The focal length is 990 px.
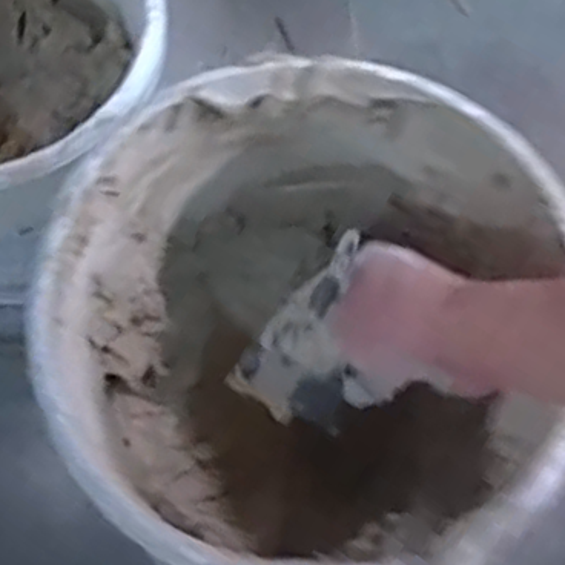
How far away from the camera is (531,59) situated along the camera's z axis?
1454 millimetres

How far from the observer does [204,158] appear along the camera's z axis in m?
0.680

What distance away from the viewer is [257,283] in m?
0.811

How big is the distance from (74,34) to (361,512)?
0.500 m

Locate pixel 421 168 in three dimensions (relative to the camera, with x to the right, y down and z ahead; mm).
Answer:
(92, -77, 673)

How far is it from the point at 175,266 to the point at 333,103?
0.220 m

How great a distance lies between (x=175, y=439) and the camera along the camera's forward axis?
2.507 ft

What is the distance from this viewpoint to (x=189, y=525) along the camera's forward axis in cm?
74.5

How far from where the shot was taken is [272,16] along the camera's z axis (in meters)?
1.511

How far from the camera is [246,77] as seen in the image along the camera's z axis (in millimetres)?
610

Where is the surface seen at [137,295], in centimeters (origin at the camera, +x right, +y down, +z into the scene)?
(-10.5, 0.9, 71.7)

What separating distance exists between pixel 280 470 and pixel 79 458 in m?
0.281

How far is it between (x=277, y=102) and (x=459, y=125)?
11.2cm

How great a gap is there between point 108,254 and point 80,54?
298mm

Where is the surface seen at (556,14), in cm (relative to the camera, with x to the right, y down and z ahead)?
(41.4, -40.8, 152.3)

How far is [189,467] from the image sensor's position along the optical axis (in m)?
0.763

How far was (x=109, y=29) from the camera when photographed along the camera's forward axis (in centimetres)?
88.7
